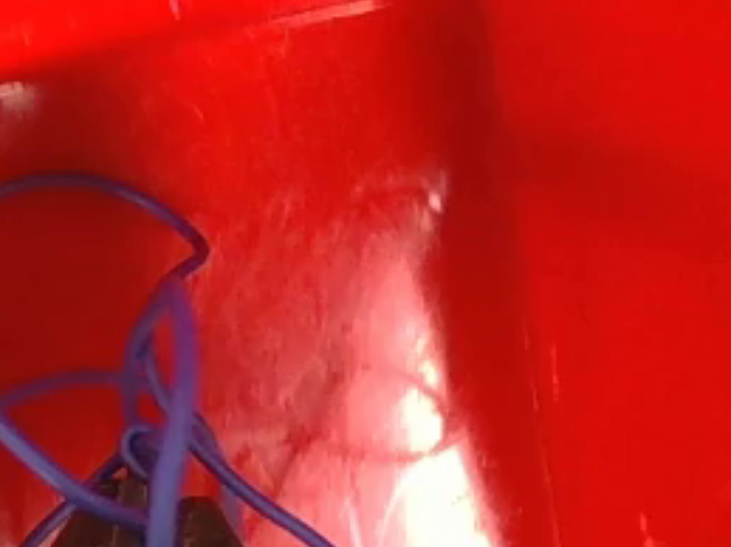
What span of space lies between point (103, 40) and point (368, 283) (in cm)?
8.7

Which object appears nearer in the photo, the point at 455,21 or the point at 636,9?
the point at 636,9

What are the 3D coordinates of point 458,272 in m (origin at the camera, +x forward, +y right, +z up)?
(0.174, 0.012, 0.000)

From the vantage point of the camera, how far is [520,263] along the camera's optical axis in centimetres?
17.2

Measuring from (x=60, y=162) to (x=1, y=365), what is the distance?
0.03 m

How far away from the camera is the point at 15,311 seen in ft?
0.54

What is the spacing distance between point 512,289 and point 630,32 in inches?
2.22

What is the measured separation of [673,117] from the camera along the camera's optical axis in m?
0.12

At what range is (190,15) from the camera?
0.09 metres

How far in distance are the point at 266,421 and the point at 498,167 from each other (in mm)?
47

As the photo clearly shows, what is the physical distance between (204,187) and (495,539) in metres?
0.07

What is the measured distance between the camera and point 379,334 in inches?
6.86

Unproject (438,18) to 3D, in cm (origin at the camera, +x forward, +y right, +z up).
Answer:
(16.7, 0.9, 3.3)

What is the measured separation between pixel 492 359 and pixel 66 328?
0.06m

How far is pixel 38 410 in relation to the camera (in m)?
0.17

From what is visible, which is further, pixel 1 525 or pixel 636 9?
pixel 1 525

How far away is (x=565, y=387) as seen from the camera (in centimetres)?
16.7

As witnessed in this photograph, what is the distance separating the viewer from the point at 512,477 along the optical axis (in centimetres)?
17.9

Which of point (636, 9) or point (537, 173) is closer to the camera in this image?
point (636, 9)

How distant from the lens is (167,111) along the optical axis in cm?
16.4

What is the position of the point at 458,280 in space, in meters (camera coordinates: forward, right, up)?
(0.174, 0.012, -0.001)
